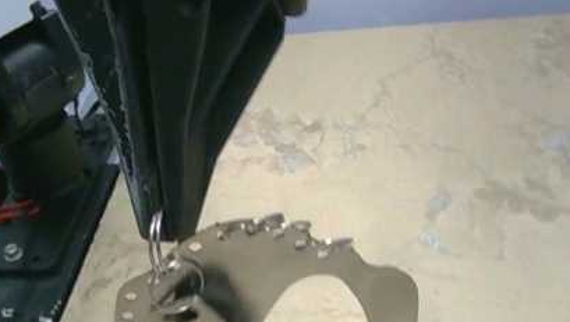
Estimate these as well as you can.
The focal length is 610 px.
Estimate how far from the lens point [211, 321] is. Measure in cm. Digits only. 19.1
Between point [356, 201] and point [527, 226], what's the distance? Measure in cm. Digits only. 11.9
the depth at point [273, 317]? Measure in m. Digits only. 0.378
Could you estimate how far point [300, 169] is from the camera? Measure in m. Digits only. 0.494
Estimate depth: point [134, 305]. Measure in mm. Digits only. 182
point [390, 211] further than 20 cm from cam Yes
